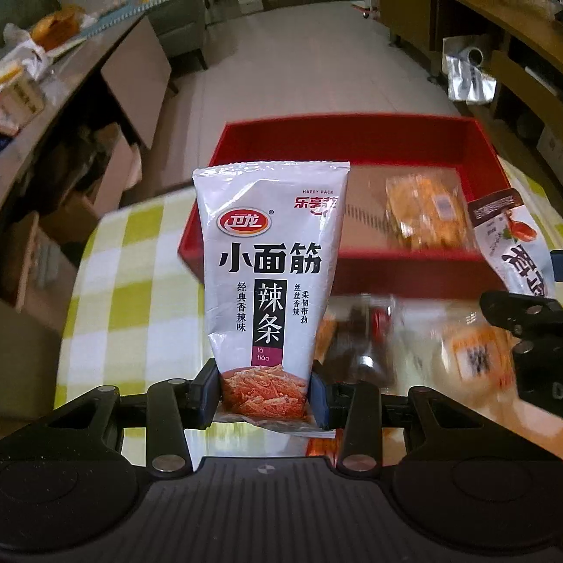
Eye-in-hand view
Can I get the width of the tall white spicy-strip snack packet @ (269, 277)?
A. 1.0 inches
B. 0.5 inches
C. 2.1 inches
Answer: C
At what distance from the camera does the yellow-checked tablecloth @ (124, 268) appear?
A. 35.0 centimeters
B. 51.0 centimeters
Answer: A
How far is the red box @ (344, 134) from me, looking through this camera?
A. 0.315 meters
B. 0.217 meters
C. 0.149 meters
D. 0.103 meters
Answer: A
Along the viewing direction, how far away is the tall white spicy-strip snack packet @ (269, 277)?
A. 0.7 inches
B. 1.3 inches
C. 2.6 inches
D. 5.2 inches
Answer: D
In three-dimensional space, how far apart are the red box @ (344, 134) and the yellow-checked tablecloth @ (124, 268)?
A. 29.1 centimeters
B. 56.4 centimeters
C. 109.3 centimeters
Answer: A
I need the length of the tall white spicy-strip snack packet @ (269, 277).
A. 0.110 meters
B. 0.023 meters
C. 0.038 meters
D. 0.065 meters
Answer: A
